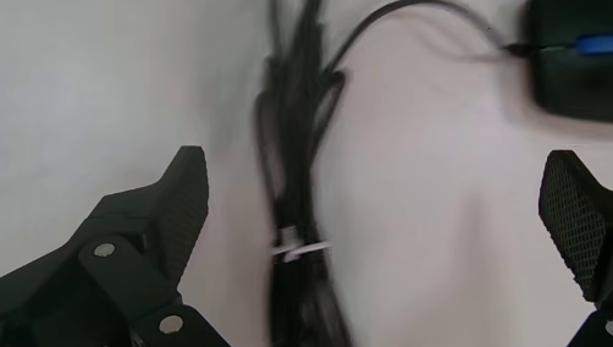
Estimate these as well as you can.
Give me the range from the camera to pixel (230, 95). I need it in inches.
7.5 inches.
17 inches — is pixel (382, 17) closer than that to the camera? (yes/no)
Yes.
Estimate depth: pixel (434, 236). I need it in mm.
I'd say 208 millimetres.
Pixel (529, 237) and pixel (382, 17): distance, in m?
My estimate is 0.109 metres.
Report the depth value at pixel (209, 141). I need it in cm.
19.0 centimetres, roughly.
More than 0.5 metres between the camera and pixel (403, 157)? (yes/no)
No.
